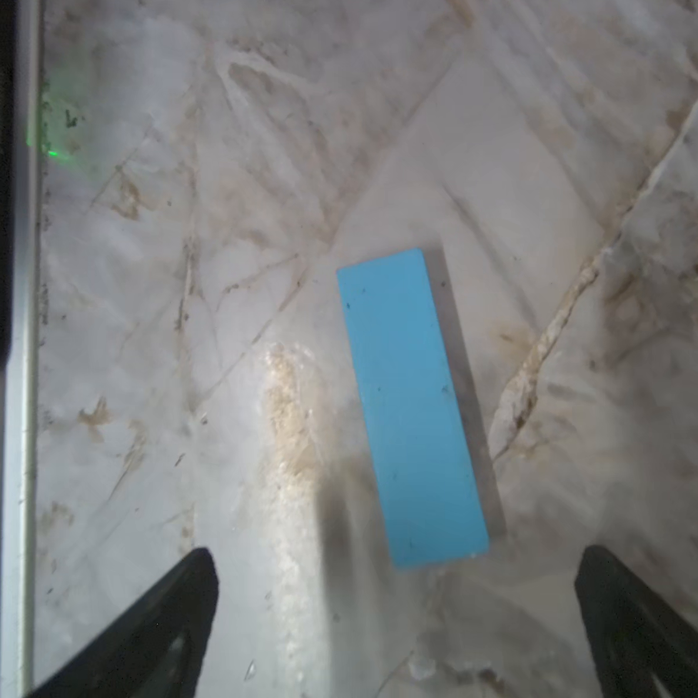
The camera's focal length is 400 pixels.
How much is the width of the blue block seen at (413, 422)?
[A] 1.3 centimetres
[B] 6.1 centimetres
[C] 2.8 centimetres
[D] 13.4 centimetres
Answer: [C]
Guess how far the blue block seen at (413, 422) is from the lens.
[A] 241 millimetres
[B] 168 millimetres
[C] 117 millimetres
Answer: [C]
